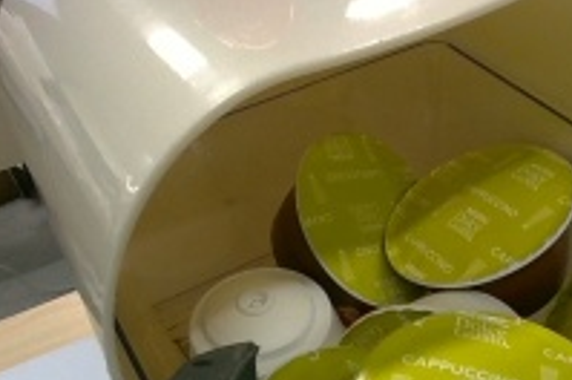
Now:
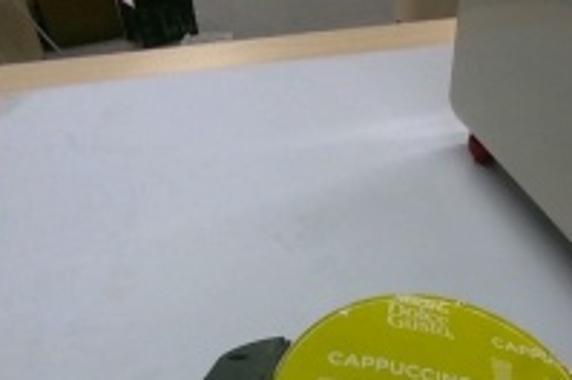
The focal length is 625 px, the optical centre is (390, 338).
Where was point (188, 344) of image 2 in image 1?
out of view
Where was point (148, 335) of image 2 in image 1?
out of view
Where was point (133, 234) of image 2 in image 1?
out of view
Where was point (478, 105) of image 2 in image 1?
out of view
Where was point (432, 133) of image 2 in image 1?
out of view
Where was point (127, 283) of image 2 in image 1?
out of view
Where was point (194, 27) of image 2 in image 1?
hidden
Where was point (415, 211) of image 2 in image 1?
out of view
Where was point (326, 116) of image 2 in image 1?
out of view
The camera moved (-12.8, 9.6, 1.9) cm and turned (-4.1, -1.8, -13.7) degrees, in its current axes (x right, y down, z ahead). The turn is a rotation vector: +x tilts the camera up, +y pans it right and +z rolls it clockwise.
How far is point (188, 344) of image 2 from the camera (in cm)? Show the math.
In image 1: out of view, so can't triangulate
Depth ≈ 21.1 cm
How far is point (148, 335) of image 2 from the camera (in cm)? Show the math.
In image 1: out of view, so can't triangulate
Depth ≈ 21.3 cm
